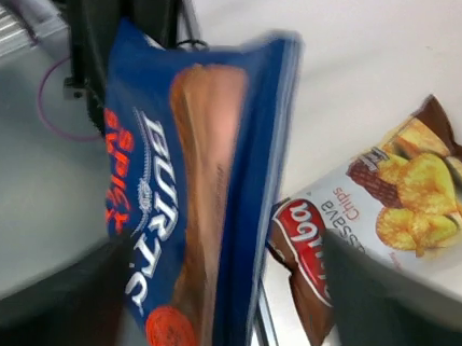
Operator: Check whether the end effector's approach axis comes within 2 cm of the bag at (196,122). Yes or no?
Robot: No.
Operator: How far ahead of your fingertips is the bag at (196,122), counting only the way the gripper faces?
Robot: 0.7 cm.
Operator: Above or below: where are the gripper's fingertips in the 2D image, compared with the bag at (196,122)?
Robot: Below.
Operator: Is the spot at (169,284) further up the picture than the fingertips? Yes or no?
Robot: No.
